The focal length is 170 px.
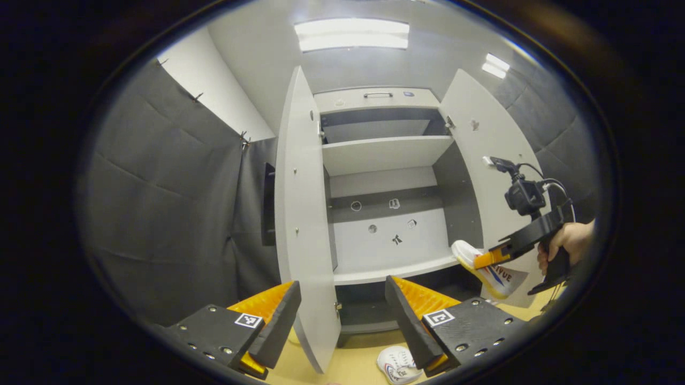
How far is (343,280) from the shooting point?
0.394 meters

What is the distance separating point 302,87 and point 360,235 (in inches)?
24.45

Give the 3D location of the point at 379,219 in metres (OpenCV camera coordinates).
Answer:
(0.155, 0.112, 0.690)

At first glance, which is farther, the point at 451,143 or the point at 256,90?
the point at 256,90

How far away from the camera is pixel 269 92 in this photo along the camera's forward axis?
1863 millimetres

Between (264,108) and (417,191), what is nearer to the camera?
(417,191)

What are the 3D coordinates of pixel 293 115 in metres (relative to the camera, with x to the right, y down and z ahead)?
(-0.090, -0.169, 0.276)

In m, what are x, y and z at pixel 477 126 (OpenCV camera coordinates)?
(0.405, -0.233, 0.350)

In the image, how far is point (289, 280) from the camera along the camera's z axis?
0.176 meters

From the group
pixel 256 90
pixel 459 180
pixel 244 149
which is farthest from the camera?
pixel 256 90

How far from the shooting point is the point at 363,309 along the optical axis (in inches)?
19.10

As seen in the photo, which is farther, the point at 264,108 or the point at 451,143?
the point at 264,108

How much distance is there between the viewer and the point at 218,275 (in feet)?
2.198

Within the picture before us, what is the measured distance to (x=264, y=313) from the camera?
0.264ft

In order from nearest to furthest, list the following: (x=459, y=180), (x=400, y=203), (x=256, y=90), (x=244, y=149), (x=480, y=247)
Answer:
(x=480, y=247) → (x=459, y=180) → (x=400, y=203) → (x=244, y=149) → (x=256, y=90)

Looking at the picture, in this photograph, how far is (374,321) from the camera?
392 millimetres

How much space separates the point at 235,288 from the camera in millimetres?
710

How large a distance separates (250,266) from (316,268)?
0.765 meters

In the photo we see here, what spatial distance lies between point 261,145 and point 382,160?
2.989 feet

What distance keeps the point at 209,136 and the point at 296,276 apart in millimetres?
1256

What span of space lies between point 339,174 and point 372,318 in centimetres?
66.4

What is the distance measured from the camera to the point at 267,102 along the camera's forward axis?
80.85 inches

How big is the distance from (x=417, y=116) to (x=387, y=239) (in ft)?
2.034
